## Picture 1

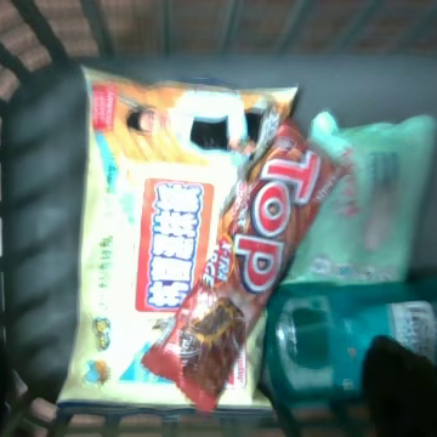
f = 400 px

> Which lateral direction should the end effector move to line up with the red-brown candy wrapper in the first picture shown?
right
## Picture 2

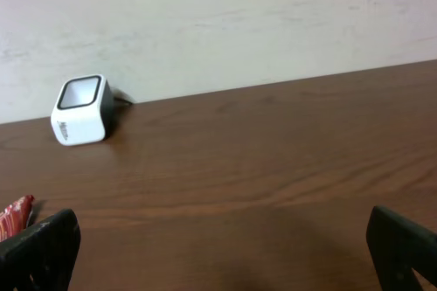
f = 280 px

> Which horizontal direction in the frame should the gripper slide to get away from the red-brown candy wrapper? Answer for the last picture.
right
